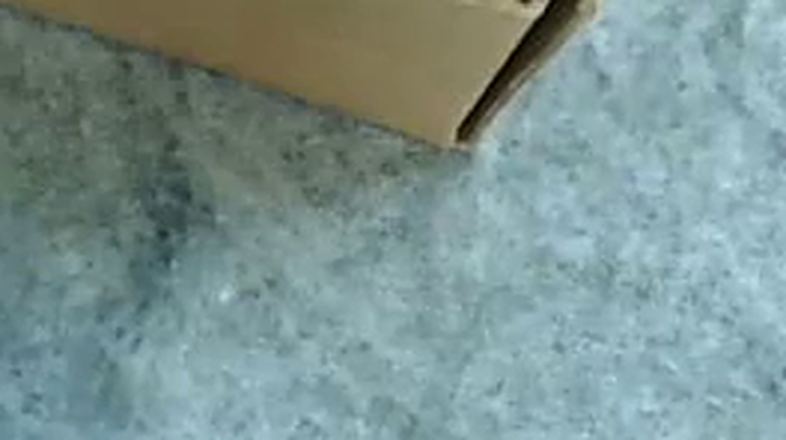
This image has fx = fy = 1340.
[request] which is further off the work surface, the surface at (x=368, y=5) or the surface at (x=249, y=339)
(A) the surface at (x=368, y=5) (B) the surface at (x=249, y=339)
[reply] (A)
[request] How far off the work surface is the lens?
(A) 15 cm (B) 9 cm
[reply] (A)
